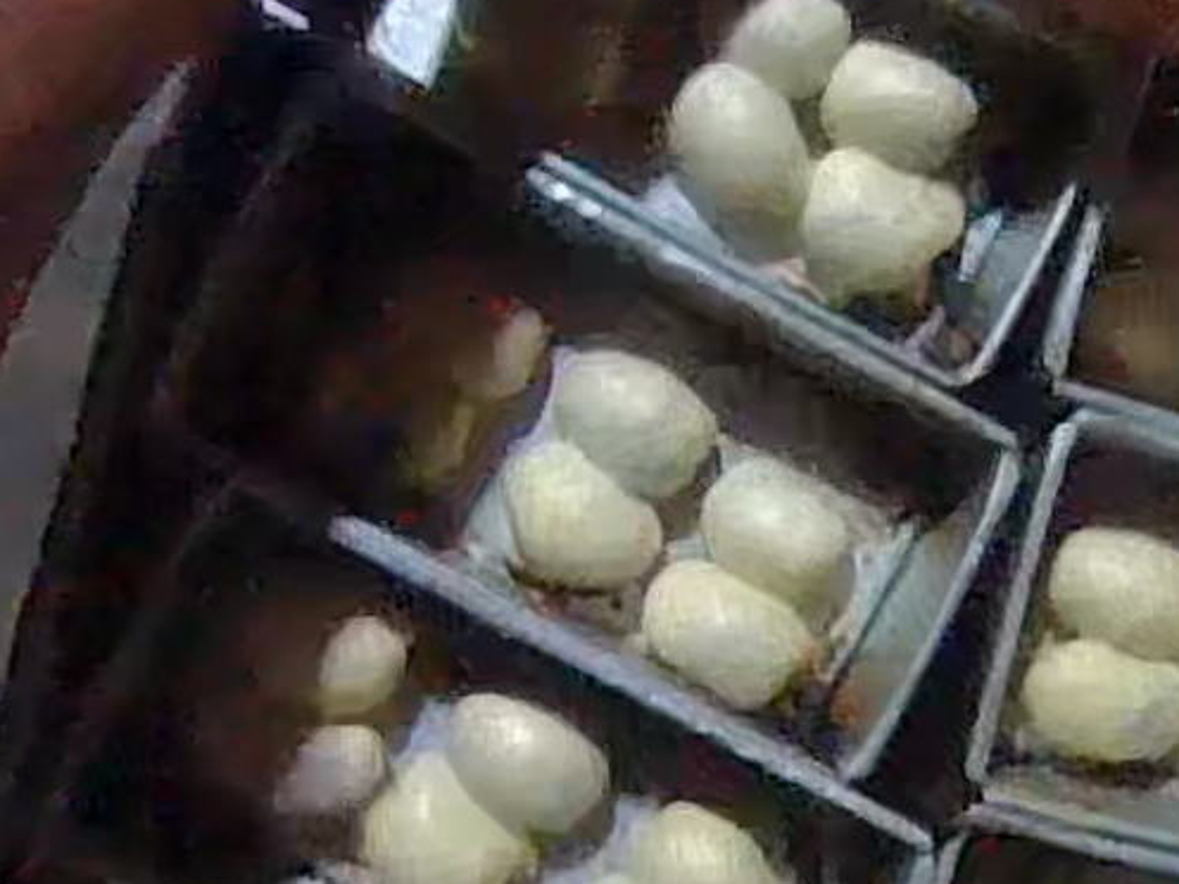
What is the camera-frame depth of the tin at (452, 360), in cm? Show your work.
Edges: (215, 241), (961, 617)
Physical size across the line of sight ≈ 22.2 cm
Size in the image = √((961 − 215)² + (617 − 241)²) = 835 px
Focal length ≈ 1600 px
Depth = focal length × physical size ÷ size in the image = 1600 × 22.2 ÷ 835 = 42.5 cm
